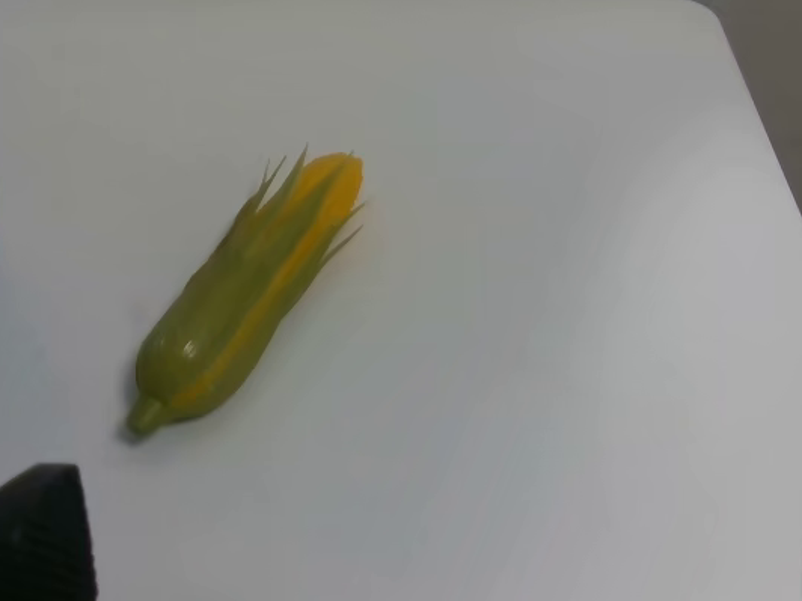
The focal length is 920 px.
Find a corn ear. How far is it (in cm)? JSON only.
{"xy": [249, 294], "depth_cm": 45.0}
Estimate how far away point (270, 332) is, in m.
0.460
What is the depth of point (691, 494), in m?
0.443
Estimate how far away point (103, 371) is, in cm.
45.8
